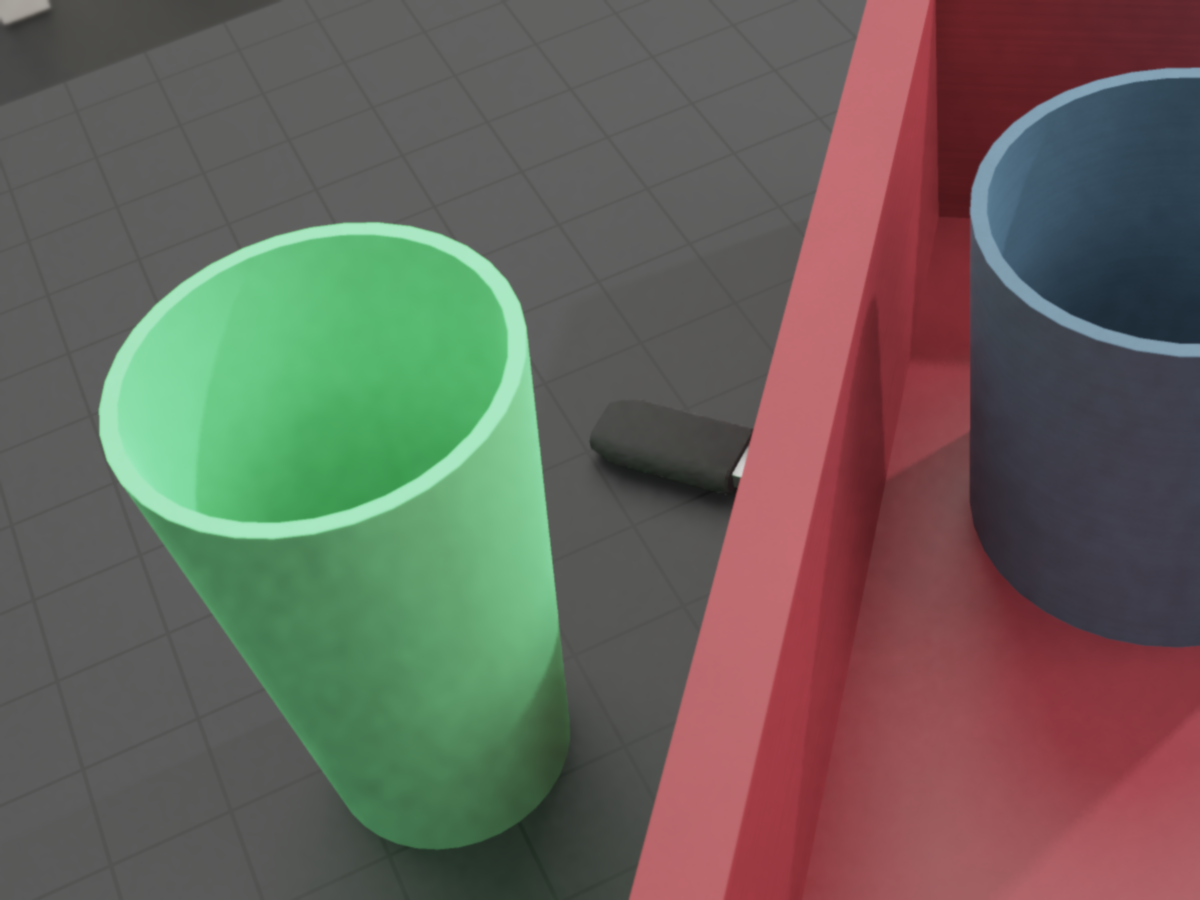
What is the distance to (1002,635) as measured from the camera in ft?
1.256

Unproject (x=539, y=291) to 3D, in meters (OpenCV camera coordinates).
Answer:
(-0.016, -0.041, 0.478)

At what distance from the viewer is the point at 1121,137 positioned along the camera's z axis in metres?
0.374

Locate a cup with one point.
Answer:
[398, 581]

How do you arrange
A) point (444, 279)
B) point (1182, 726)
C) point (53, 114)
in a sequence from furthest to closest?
point (53, 114), point (1182, 726), point (444, 279)

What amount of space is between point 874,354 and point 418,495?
0.129 metres

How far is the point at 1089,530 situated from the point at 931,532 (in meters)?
0.052

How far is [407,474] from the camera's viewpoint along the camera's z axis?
0.366m

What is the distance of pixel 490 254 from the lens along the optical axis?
0.491 metres

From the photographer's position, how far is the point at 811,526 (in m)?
0.320

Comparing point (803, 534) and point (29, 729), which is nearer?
point (803, 534)

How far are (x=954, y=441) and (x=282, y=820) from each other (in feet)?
0.559

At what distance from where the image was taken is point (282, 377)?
344 mm

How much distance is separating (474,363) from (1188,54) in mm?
190

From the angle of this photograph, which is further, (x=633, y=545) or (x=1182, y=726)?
(x=633, y=545)

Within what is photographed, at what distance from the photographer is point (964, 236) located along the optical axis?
1.524ft

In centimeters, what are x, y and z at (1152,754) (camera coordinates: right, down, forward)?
(10.8, 5.9, 35.9)

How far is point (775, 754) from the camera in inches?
12.02
